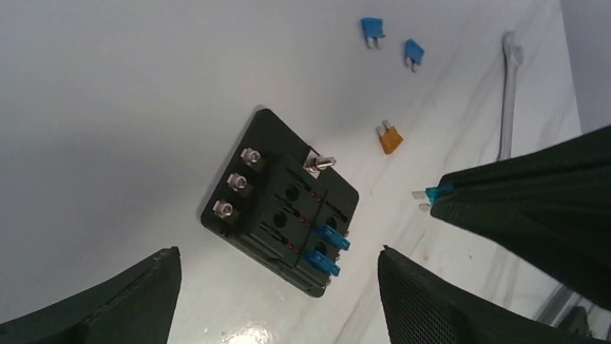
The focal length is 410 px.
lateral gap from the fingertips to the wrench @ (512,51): right: 24 cm
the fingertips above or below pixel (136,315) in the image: above
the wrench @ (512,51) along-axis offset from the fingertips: 30 cm
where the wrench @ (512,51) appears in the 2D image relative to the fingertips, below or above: above
